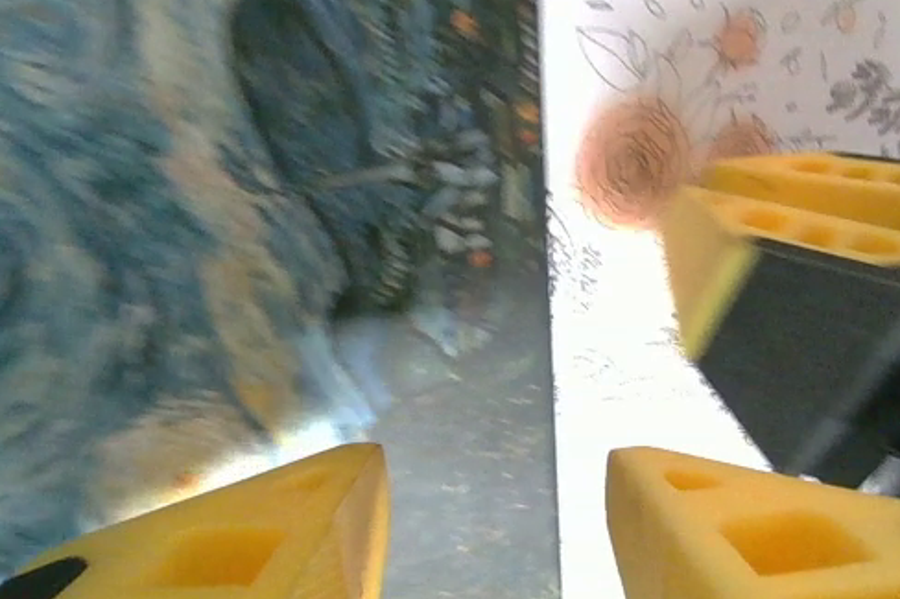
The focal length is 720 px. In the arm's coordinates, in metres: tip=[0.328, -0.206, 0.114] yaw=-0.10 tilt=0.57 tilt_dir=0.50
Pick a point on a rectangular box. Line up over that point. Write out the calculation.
Rectangular box: at (141, 135)
Spot straight below the gripper: (342, 300)
Gap right in the image ≈ -0.042 m
Gap up in the image ≈ 0.043 m
Image right, in the arm's axes = (cos(yaw), sin(yaw)) = (cos(-0.10), sin(-0.10)) = (0.995, -0.100)
Image up, in the arm's axes = (-sin(yaw), cos(yaw)) = (0.100, 0.995)
Move = gap right × image right + gap up × image up = -0.042 × (0.995, -0.100) + 0.043 × (0.100, 0.995) = (-0.037, 0.047) m
Target = tip + move = (0.328, -0.206) + (-0.037, 0.047) = (0.291, -0.159) m
Length of the move = √((-0.037)² + 0.047²) = 0.060 m
Already lined up (within 0.02 m)? 0.060 ≥ 0.02, so no
